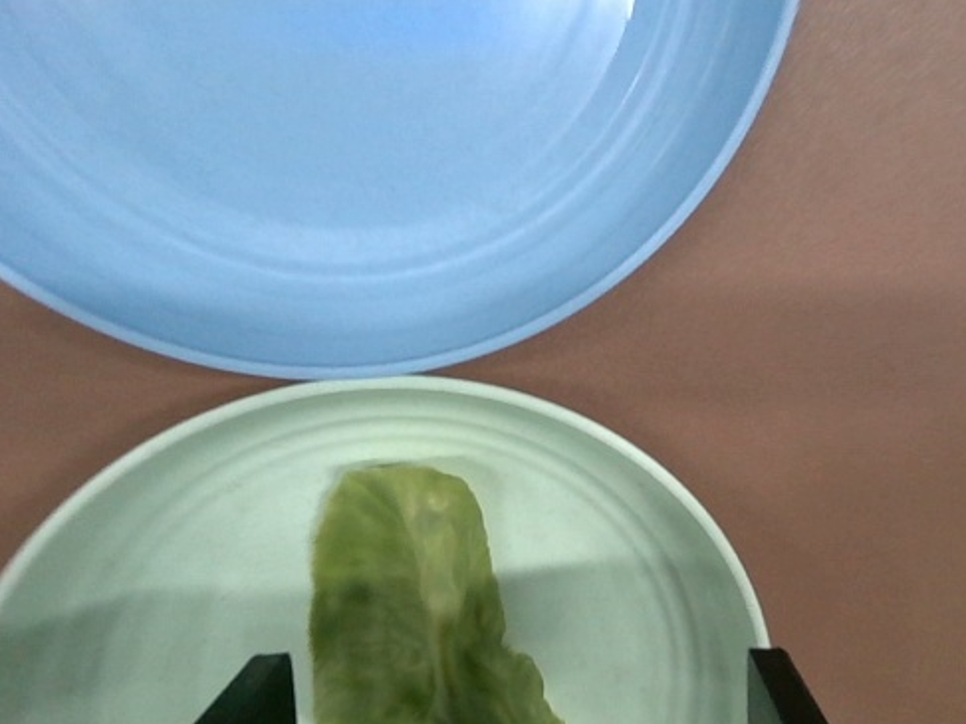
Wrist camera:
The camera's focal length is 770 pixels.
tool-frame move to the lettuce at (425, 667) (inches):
left: 1, then down: 0, then forward: 1
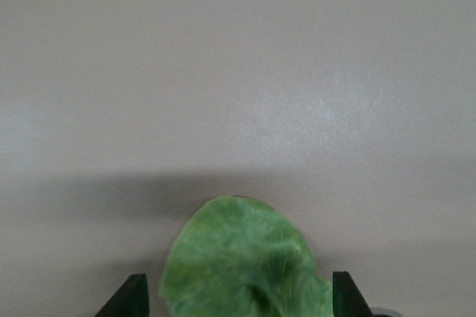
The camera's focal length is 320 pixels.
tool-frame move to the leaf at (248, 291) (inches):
right: 0, then down: 1, then forward: 2
